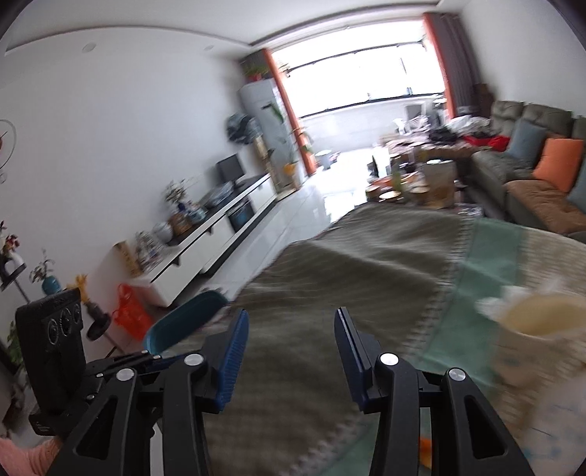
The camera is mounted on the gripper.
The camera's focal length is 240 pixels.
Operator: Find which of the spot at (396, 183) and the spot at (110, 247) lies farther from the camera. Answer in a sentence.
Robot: Comparing how far the spot at (396, 183) and the spot at (110, 247) are from the camera, the farther is the spot at (110, 247).
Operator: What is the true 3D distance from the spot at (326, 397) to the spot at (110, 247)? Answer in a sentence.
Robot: From the spot at (326, 397) to the spot at (110, 247) it is 183 cm.
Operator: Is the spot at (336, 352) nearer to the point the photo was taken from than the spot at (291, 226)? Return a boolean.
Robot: True
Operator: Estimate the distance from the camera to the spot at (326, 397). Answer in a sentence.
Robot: The spot at (326, 397) sits 16 cm from the camera.
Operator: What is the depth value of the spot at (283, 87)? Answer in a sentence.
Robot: Measured from the camera, the spot at (283, 87) is 312 cm away.
